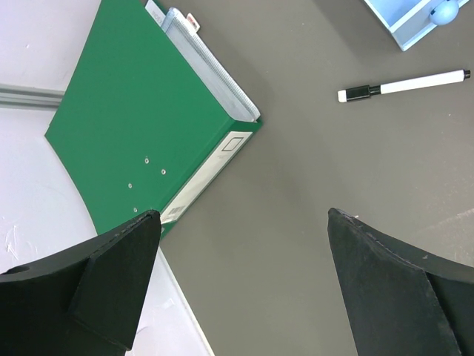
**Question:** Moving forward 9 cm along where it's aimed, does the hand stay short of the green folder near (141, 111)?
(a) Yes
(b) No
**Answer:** (a)

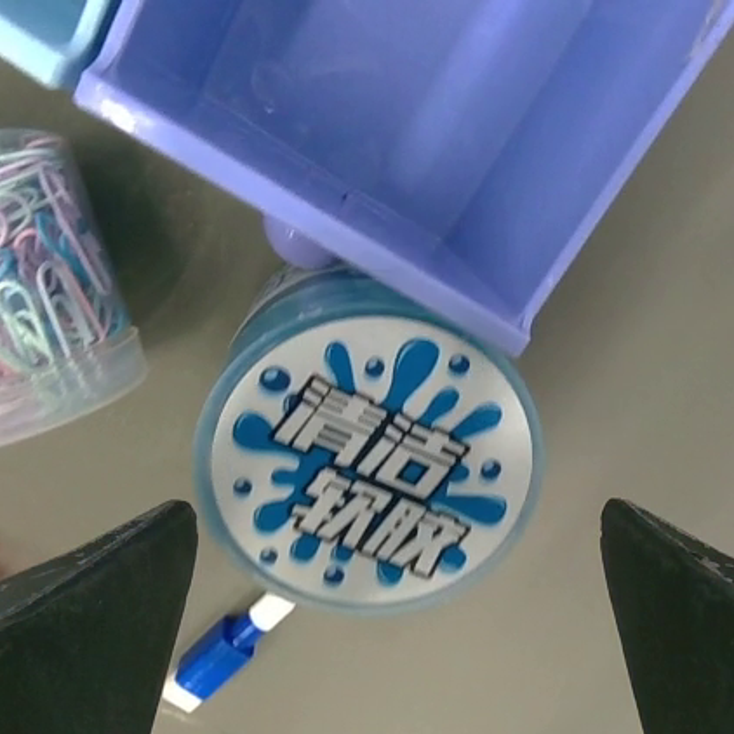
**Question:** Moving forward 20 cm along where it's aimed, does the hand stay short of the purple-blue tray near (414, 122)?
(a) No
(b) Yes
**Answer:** (a)

